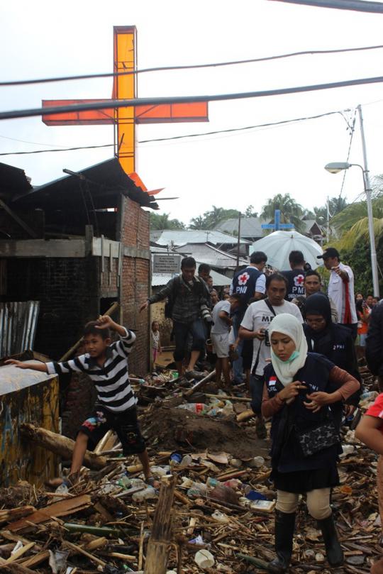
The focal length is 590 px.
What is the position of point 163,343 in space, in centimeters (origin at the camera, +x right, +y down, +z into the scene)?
(-117, 237, 2467)

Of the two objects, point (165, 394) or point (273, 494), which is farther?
point (165, 394)

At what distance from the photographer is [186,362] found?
11.7 m

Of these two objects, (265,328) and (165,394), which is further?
(165,394)

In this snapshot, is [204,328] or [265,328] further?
[204,328]

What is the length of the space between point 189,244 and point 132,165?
21911 millimetres

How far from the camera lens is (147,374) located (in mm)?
15945

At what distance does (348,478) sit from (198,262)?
27693mm

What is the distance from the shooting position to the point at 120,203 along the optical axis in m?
13.4

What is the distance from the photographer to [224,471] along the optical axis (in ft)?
21.8

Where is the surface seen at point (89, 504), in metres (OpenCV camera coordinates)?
(-0.76, 1.62, 4.39)

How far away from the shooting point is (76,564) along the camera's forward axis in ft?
12.6

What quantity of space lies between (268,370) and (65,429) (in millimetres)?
6013

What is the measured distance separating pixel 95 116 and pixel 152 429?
1607cm

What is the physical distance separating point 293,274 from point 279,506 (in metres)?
5.42

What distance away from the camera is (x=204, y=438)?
7.47 m

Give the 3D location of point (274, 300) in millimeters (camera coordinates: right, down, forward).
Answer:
(910, 148, 6492)

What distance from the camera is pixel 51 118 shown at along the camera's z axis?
2047cm

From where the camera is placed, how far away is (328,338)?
5.38 meters

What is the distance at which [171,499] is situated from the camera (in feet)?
9.34

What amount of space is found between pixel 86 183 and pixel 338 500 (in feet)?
27.4

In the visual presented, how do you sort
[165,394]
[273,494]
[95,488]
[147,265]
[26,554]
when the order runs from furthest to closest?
[147,265] → [165,394] → [273,494] → [95,488] → [26,554]

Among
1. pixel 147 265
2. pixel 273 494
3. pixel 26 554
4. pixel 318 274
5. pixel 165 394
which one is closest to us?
pixel 26 554
